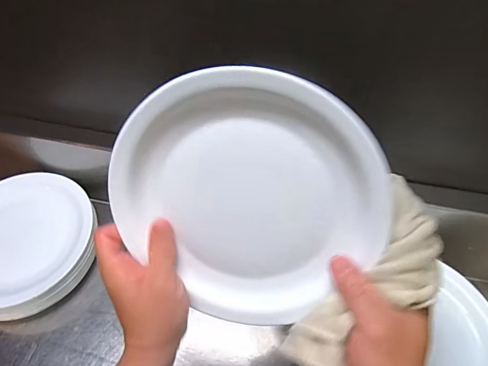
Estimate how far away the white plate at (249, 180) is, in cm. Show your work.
Endpoints: (107, 191), (390, 191)
True span ≈ 23.8 cm
Span in the image = 390 - 107 = 283 px
Focal length ≈ 390 px
Depth = focal length × true span / span in the image = 390 × 23.8 / 283 = 32.8 cm
